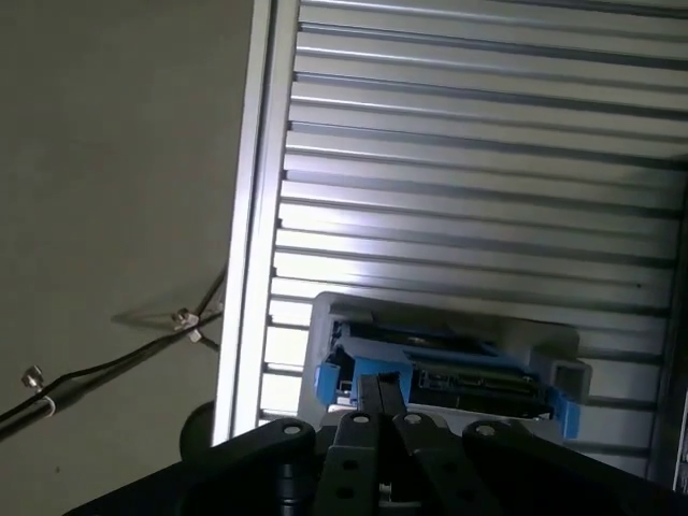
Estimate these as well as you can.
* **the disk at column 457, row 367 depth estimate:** 8 inches.
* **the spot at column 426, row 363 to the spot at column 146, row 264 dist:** 45 inches.
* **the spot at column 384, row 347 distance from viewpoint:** 8 inches.
